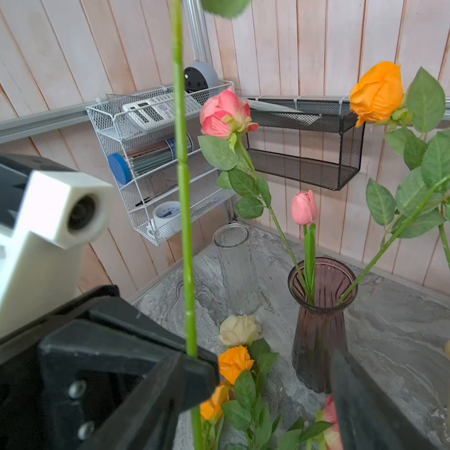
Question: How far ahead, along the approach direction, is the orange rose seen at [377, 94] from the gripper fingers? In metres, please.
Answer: Roughly 0.255 metres ahead of the tips.

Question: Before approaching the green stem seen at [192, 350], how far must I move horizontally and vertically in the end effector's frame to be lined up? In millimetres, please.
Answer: Go 37 millimetres left and 31 millimetres down.

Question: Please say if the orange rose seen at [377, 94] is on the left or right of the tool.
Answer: Right, as far as I can tell.

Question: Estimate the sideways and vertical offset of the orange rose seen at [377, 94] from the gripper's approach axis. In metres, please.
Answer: It's 0.131 metres right and 0.081 metres up.

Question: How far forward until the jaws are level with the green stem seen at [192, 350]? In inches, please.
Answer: Roughly 1.2 inches.

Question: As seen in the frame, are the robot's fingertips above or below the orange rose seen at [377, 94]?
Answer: In the frame, the robot's fingertips are below the orange rose seen at [377, 94].

